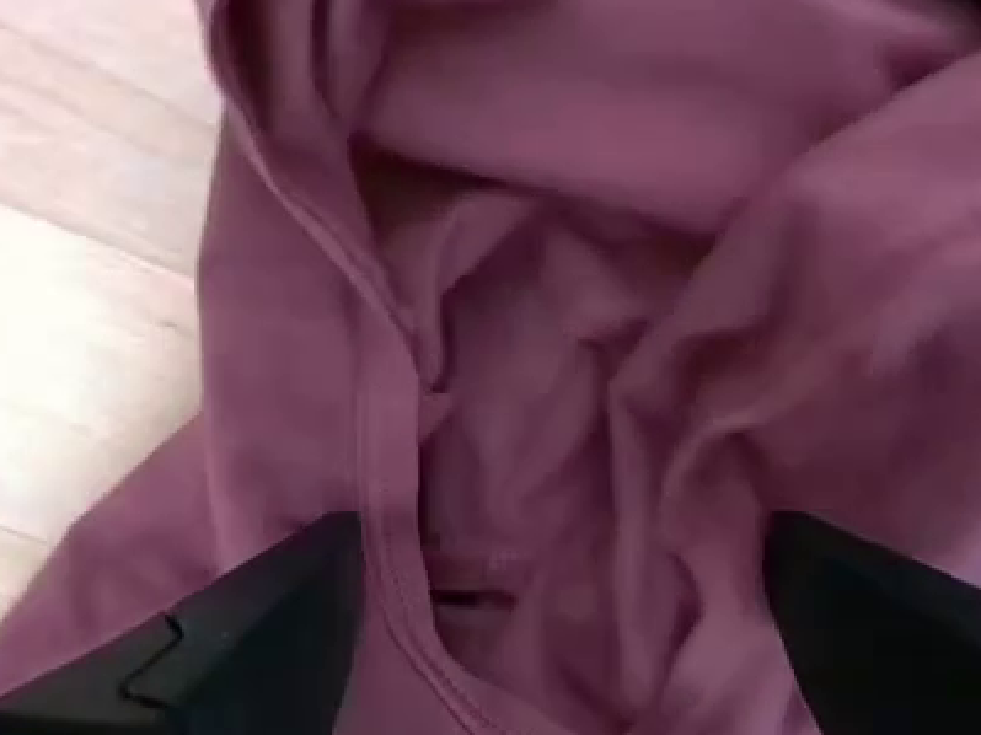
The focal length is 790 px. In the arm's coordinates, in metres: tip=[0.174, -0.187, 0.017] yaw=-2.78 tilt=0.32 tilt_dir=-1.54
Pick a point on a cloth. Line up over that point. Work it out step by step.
Cloth: at (706, 244)
Going straight down, the gripper lands at: (554, 535)
Offset right in the image ≈ 0.017 m
Offset up in the image ≈ 0.040 m
Image right, in the arm's axes = (cos(yaw), sin(yaw)) = (cos(-2.78), sin(-2.78)) = (-0.935, -0.354)
Image up, in the arm's axes = (-sin(yaw), cos(yaw)) = (0.354, -0.935)
Move = offset right · image right + offset up · image up = 0.017 · (-0.935, -0.354) + 0.040 · (0.354, -0.935) = (-0.002, -0.043) m
New position = tip + move = (0.174, -0.187) + (-0.002, -0.043) = (0.172, -0.230) m
Length of the move = √((-0.002)² + (-0.043)²) = 0.043 m
Already lined up (within 0.02 m)? 0.043 ≥ 0.02, so no
